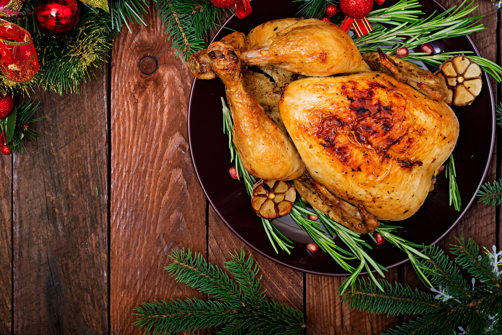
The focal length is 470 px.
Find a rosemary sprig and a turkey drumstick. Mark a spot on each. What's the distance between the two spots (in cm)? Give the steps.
Rosemary sprig: pixel (421, 27), depth ≈ 47.7 cm
Turkey drumstick: pixel (253, 124), depth ≈ 43.7 cm
Offset across the image ≈ 20.1 cm
Depth offset = 47.7 - 43.7 = 4.0 cm
Distance = √(offset across the image² + depth offset²) = √(20.1² + 4.0²) = 20.5 cm
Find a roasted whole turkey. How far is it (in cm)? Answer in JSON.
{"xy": [333, 118], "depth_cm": 41.6}
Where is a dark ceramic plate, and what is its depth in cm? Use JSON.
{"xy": [234, 189], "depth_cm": 49.8}
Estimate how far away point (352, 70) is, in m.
0.44
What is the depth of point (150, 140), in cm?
53.4
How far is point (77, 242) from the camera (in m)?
0.54
